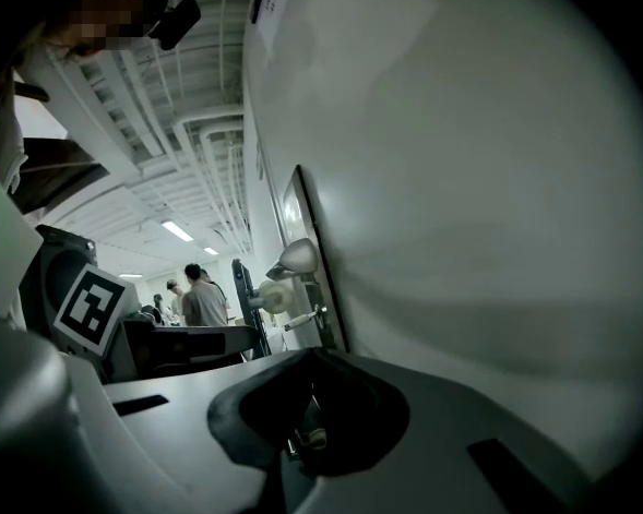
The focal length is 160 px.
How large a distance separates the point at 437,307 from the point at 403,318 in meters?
0.03

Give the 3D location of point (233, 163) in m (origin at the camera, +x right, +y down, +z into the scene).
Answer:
(-0.856, -0.938, 1.397)

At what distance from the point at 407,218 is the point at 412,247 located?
0.054 ft

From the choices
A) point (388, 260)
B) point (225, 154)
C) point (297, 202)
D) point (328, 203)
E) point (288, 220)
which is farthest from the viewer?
point (225, 154)

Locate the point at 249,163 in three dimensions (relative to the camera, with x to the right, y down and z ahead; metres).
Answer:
(-0.440, -0.589, 0.906)

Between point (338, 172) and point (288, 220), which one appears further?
point (288, 220)

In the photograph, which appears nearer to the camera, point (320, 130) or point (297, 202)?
point (320, 130)

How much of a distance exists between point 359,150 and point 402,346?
0.15 metres

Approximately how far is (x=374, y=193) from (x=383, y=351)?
0.430ft

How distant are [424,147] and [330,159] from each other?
89 mm

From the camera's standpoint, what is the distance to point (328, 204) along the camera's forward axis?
16.1cm

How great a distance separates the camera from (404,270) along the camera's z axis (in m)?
0.10

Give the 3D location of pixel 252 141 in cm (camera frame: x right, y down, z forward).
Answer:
(-29.5, -51.3, 61.6)

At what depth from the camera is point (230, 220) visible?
2.58m

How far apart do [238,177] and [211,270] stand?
2956 mm

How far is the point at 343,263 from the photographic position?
0.16 m

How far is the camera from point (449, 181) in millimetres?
61

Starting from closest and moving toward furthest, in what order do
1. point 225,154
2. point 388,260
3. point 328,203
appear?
point 388,260
point 328,203
point 225,154

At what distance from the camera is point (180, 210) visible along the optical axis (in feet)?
6.39

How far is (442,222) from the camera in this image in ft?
0.23

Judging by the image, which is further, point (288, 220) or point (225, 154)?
point (225, 154)

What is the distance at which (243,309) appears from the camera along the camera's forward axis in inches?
18.92

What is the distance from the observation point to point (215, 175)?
1.44 m
